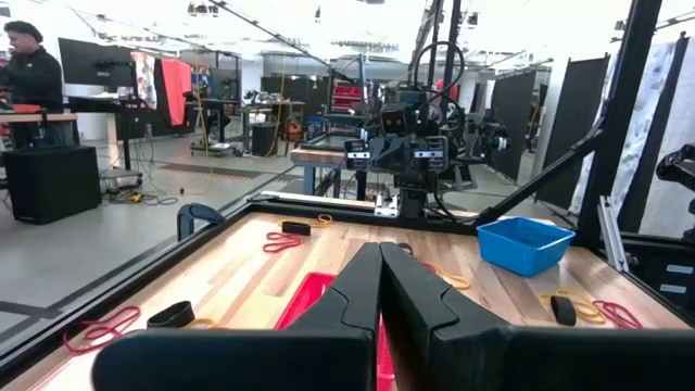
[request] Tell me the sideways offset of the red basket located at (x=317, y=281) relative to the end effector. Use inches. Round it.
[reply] Left by 2 in.
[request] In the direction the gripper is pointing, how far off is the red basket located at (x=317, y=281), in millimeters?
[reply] Around 257 mm.
